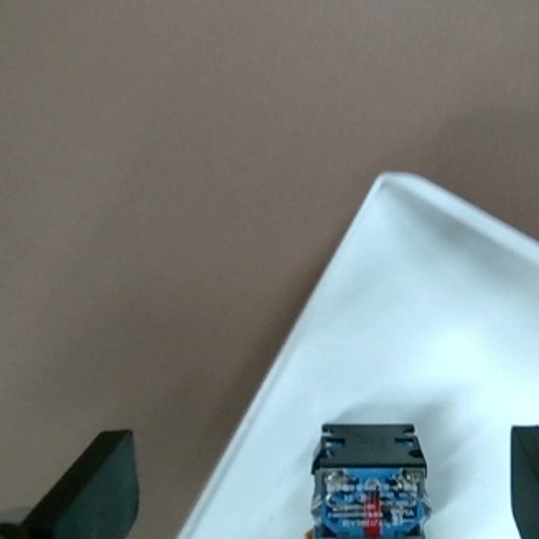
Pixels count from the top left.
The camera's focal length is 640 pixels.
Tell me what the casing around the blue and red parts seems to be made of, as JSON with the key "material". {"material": "plastic"}
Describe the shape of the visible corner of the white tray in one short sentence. It is a slightly rounded corner where two straight edges meet.
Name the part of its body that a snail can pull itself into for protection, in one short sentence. A snail can pull itself into its shell for protection.
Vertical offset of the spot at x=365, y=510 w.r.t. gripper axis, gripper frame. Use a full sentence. Measured in the wrist cam image, the spot at x=365, y=510's vertical distance from the end effector's aim line is 49 mm down.
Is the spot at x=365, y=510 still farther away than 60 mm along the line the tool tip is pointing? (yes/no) no
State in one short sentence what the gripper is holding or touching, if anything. The gripper doesn't appear to be holding or touching anything.
